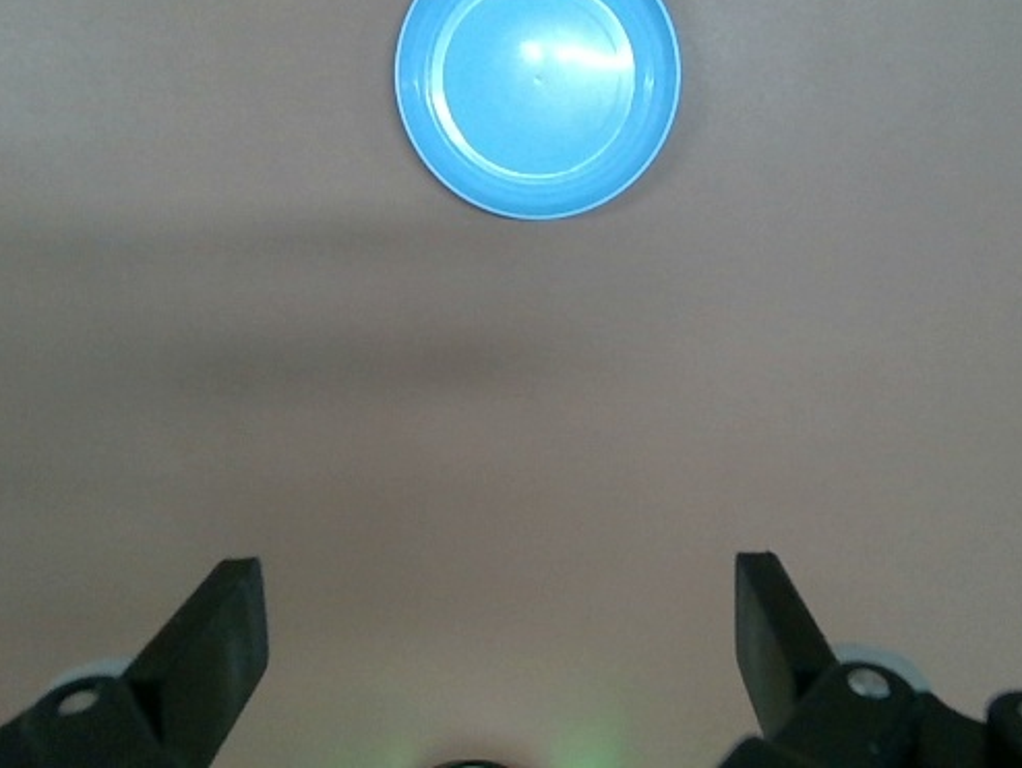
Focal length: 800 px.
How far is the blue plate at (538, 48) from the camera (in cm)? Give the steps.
True size ≈ 19.6 cm
Edge pixels: (396, 73), (679, 73)
Size in pixels = 679 - 396 = 283 px
Depth = focal length · true size / size in pixels = 800 · 19.6 / 283 = 55.4 cm
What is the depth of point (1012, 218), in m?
0.590
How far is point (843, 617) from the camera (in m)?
0.656
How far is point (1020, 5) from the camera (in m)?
0.560
